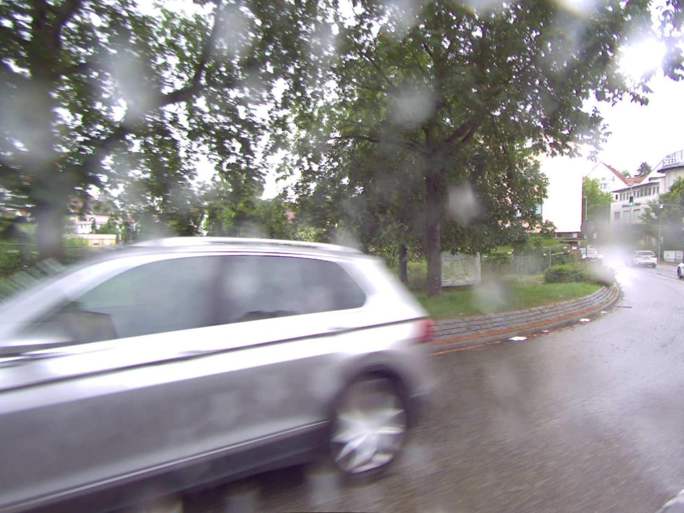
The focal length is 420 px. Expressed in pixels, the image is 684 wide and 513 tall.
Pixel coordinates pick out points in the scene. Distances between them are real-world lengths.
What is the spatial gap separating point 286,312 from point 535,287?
44.7 ft

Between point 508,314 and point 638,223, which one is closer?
point 508,314

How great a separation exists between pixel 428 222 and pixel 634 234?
77724 mm

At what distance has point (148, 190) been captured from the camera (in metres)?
11.2

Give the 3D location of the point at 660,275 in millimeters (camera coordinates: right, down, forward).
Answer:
(19342, 1125, 26099)

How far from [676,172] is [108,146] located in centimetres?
7173

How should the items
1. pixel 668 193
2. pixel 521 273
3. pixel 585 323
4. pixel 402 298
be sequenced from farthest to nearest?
pixel 668 193
pixel 521 273
pixel 585 323
pixel 402 298

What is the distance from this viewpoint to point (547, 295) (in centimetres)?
1277

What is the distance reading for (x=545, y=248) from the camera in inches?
1177

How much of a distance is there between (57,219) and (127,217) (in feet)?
14.6

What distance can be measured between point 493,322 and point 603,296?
913cm

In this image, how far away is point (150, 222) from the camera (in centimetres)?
1090

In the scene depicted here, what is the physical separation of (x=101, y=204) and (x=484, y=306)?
11.6 metres

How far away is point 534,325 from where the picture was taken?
9908 millimetres

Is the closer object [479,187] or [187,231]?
[187,231]

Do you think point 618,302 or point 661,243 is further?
point 661,243

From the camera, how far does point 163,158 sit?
13.0m

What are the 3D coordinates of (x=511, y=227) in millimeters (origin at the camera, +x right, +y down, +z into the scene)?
(5393, -901, 13566)

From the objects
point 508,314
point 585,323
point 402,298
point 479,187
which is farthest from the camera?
point 479,187

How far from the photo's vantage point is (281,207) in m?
13.7

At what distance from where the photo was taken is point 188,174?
10.6 meters

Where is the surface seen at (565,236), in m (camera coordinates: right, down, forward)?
(17.15, -1.46, 32.83)

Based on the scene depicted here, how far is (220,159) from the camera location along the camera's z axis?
33.4 ft
